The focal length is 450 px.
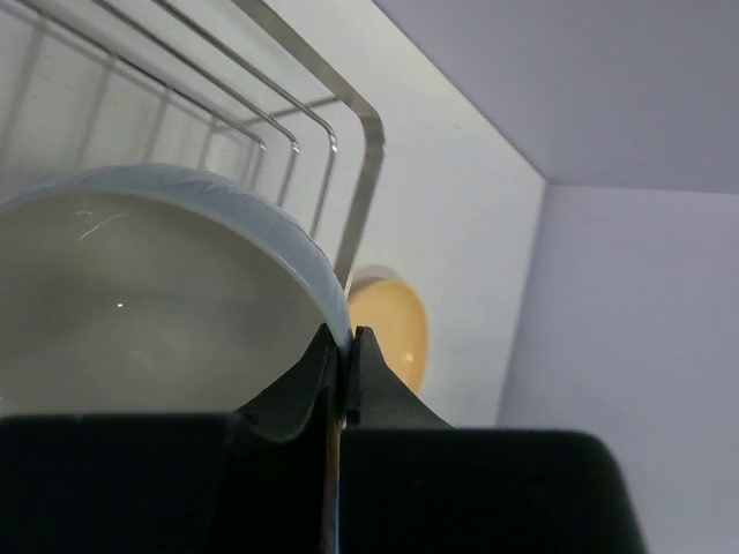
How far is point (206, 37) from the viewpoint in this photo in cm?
28.1

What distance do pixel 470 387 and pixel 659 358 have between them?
346mm

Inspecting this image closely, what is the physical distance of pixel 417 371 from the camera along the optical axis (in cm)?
54.4

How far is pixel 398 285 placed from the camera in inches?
18.84

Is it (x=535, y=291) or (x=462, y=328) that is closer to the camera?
(x=462, y=328)

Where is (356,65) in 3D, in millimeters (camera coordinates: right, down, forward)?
(-10, -188, 393)

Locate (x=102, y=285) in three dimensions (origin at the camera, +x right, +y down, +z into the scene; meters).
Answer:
(-0.099, 0.002, 0.166)

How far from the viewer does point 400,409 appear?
0.081m

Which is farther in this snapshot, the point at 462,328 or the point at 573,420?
the point at 573,420

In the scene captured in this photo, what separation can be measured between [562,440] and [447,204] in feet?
1.829

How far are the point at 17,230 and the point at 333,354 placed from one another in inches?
3.97

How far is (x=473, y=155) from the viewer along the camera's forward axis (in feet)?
1.996

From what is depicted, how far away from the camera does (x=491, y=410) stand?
2.830 ft

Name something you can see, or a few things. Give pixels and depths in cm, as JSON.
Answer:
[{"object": "round white bowl", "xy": [150, 289], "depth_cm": 17.4}]

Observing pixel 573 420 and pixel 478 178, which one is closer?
pixel 478 178

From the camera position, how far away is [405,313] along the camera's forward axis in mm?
512

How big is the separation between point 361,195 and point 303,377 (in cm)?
18.2

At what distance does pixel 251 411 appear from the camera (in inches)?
3.11
